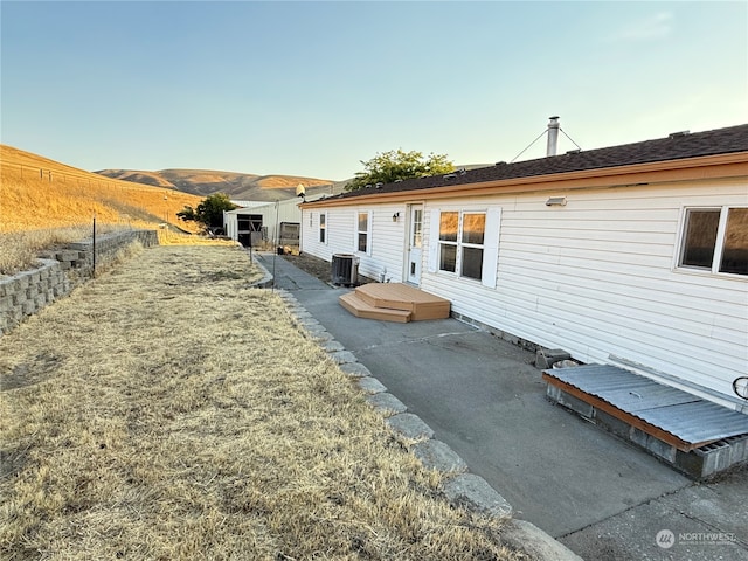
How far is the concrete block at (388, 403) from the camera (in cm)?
337.9
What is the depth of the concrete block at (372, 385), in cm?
378.9
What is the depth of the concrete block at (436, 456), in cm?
259.4
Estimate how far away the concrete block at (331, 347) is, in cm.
501.4
